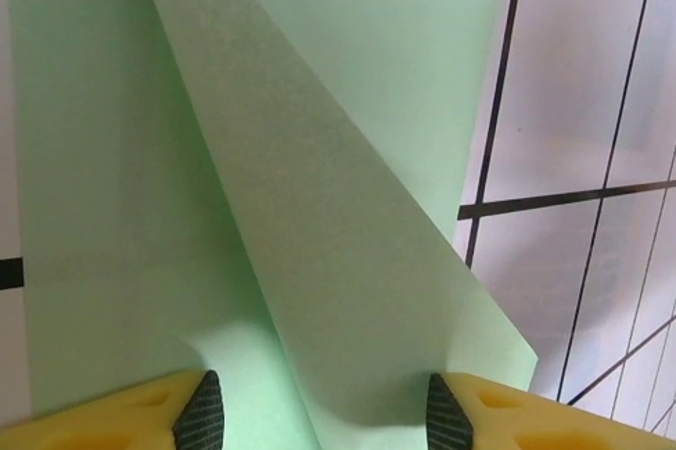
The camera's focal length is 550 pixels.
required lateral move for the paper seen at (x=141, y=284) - Left.
